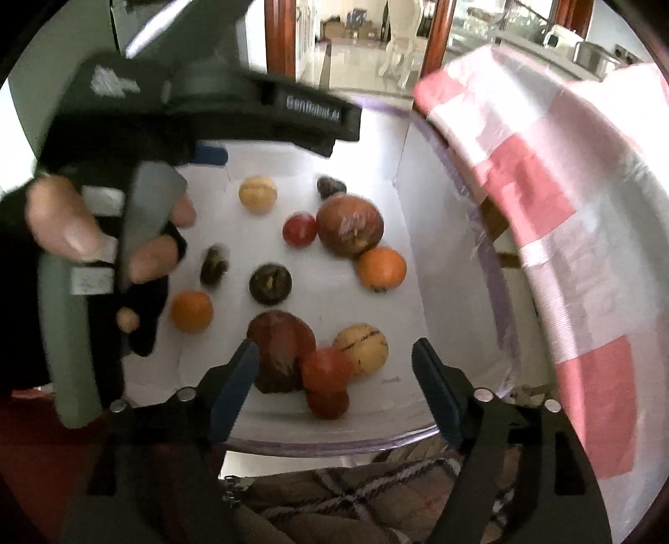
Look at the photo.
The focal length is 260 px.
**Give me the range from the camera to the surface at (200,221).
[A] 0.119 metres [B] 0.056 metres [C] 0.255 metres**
[C] 0.255 metres

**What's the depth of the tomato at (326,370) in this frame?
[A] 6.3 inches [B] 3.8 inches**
[A] 6.3 inches

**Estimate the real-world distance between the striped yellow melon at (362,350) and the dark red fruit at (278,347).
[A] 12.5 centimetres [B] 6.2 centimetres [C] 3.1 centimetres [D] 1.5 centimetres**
[B] 6.2 centimetres

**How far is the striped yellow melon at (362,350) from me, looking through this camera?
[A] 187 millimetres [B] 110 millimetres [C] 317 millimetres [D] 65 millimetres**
[A] 187 millimetres

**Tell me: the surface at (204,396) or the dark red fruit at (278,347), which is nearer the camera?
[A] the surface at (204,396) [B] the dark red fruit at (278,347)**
[A] the surface at (204,396)

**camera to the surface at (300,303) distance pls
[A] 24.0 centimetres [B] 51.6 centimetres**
[A] 24.0 centimetres

